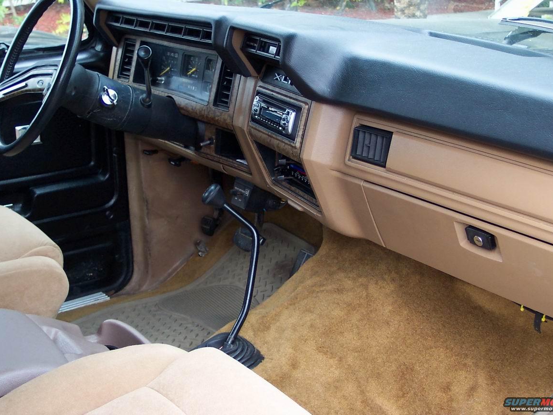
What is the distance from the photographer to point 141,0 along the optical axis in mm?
2259

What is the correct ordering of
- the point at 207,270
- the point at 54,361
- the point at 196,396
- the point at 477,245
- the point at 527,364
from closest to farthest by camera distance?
the point at 196,396 → the point at 54,361 → the point at 477,245 → the point at 527,364 → the point at 207,270

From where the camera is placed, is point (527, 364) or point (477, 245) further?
point (527, 364)

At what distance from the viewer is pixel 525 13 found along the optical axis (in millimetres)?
1770

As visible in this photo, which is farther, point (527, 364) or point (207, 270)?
point (207, 270)

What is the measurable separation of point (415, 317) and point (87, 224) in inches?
54.5

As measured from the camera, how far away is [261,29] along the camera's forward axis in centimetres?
162

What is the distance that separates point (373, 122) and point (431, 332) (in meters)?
0.84

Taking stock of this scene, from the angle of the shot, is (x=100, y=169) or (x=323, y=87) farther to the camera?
(x=100, y=169)

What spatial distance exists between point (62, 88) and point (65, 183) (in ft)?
2.88

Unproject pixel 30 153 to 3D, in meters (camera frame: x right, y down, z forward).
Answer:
(-0.94, -0.21, 2.28)

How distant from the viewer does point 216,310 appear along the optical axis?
2.49 m

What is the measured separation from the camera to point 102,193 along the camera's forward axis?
2528 millimetres

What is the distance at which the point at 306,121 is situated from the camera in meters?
1.61

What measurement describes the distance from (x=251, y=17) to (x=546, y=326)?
1346 millimetres

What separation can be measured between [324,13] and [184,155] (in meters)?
0.77

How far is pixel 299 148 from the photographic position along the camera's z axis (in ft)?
5.38

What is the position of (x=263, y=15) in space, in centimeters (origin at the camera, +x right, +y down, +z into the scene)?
(-4, -59, 183)

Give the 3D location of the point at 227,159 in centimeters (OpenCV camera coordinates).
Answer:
(-18, -17, 218)

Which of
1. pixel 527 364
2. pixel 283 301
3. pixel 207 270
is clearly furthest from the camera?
pixel 207 270

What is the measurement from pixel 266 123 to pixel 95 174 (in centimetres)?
105

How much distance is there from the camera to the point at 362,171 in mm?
1579

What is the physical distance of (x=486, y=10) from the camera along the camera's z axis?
1970 millimetres
